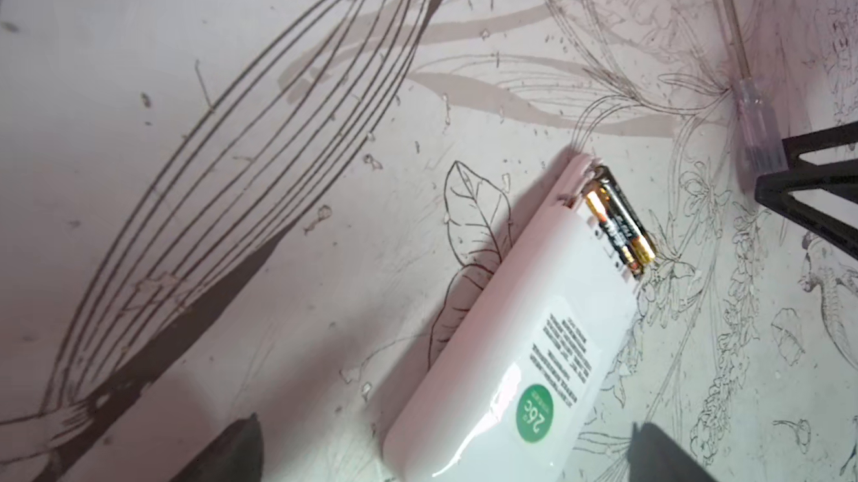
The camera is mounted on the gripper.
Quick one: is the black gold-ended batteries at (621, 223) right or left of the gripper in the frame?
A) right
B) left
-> A
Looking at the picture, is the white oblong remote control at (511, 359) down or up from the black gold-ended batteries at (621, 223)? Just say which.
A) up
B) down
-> B
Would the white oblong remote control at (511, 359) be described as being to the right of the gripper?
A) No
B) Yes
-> B
